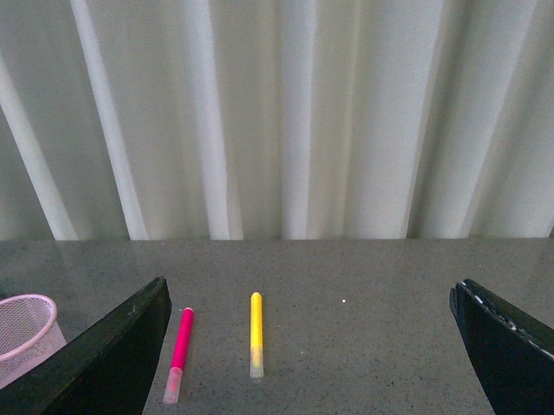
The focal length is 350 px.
The depth of the point at column 80, row 353 is 69 mm.
Given the point at column 332, row 339 and the point at column 346, row 118, the farther one from the lens is the point at column 346, row 118.
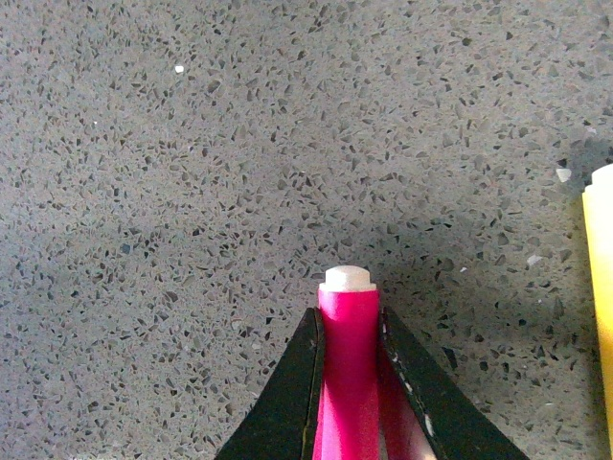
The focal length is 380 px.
The depth of the point at column 128, row 207 is 133 mm.
Given the point at column 310, row 346 and the point at column 133, row 144, the farther one from the lens is the point at column 133, row 144.
